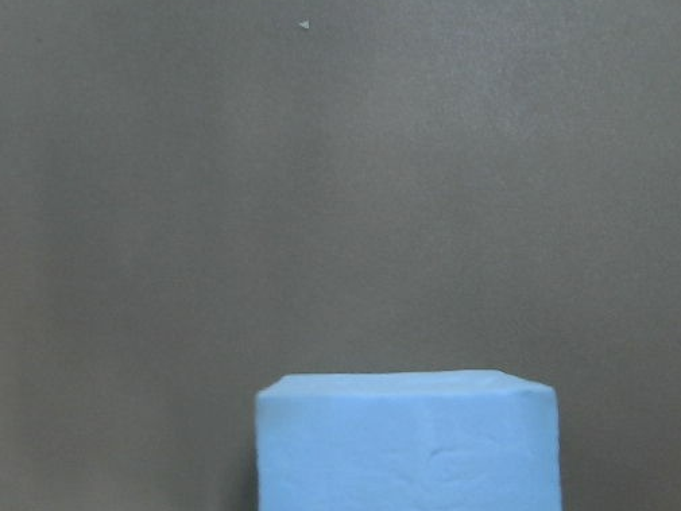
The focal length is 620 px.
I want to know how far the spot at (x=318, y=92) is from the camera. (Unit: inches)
approx. 7.7 in
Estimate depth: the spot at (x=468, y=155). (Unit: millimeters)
approx. 193 mm
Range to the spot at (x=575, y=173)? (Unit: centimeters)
approx. 19.2 cm
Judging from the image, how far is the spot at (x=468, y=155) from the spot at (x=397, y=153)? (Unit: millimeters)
approx. 22 mm
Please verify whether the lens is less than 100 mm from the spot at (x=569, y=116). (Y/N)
N
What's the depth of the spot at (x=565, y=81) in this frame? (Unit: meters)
approx. 0.195 m
